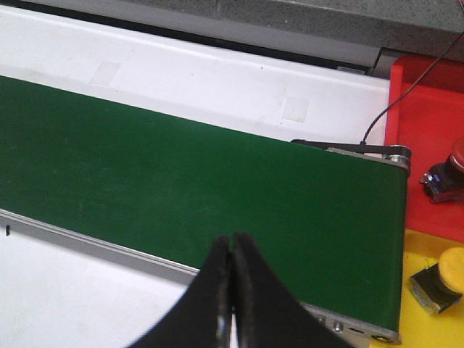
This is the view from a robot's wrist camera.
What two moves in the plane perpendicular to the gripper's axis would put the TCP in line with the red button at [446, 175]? Right: 21.8 cm, down: 6.5 cm
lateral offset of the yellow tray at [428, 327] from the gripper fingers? Right: 18.0 cm
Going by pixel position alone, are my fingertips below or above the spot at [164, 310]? Above
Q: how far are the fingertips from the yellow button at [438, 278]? About 25.5 cm
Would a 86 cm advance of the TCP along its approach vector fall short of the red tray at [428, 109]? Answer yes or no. No
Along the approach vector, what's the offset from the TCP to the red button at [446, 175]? About 23.6 cm
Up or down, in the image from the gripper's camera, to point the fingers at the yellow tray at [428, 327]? Down
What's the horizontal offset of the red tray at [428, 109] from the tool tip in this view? Right: 25.3 cm
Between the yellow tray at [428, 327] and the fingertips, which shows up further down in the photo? The yellow tray at [428, 327]
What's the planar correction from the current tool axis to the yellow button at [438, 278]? Right: 17.1 cm, down: 12.1 cm
